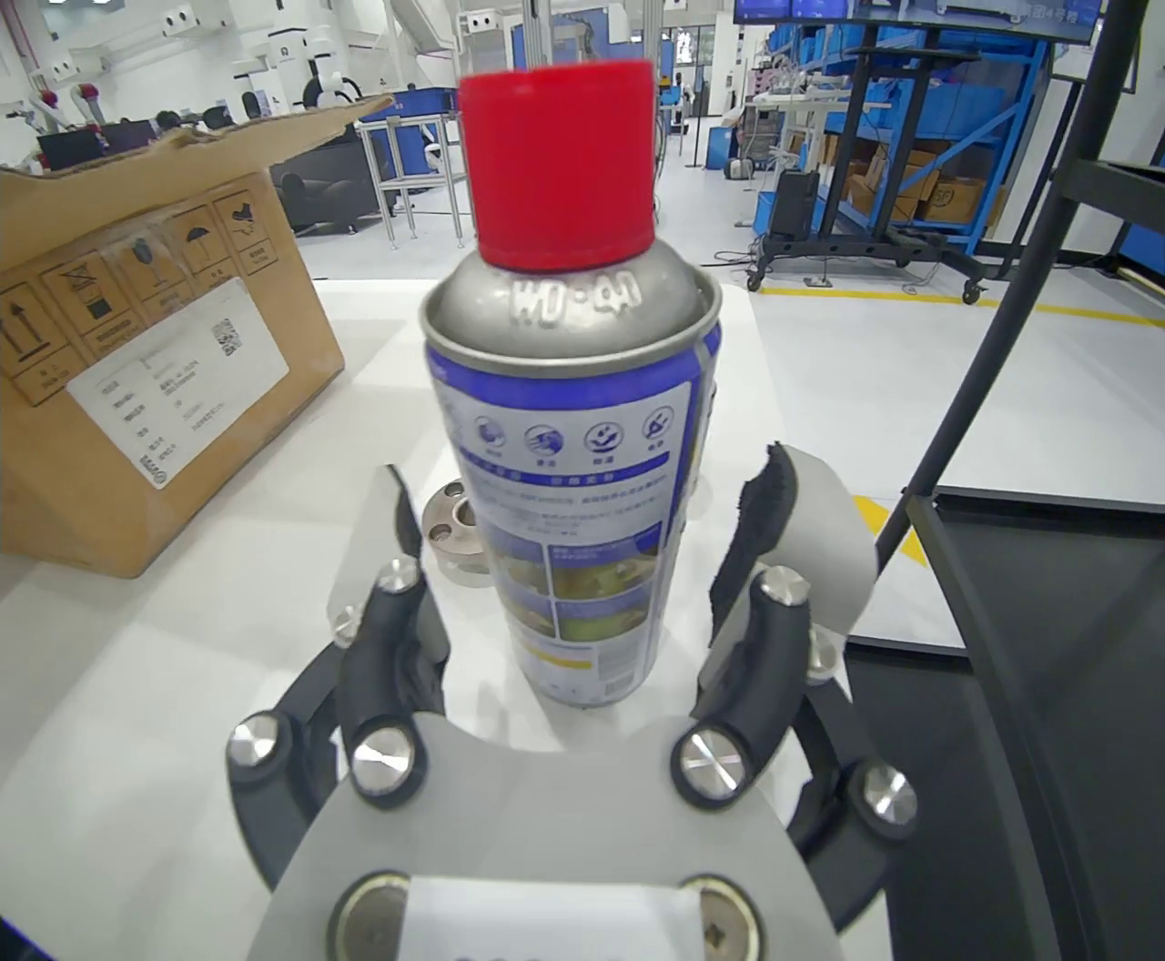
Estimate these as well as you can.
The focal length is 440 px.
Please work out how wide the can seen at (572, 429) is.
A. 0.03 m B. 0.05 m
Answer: B.
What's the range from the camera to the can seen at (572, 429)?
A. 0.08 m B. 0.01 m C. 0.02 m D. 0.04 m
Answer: A.
